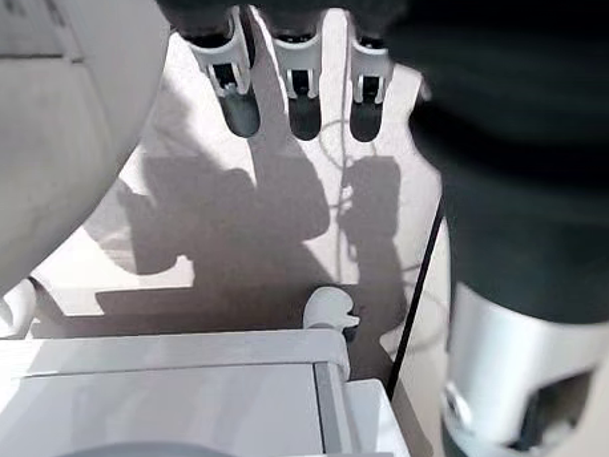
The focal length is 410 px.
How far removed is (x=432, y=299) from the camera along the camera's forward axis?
30.04 inches

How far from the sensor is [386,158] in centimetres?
69.9

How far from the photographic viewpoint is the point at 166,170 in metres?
0.69

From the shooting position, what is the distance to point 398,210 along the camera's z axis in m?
0.73

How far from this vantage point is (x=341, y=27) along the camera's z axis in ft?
2.03

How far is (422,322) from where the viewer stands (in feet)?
2.65
